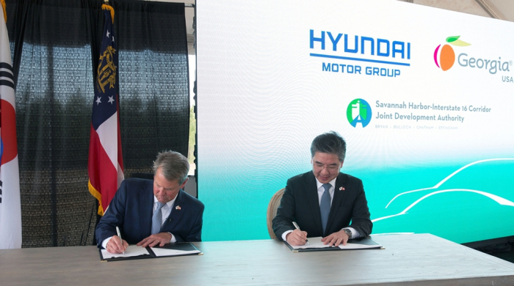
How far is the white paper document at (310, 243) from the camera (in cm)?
222.9
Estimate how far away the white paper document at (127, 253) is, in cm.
199.6
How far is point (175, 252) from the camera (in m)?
2.033
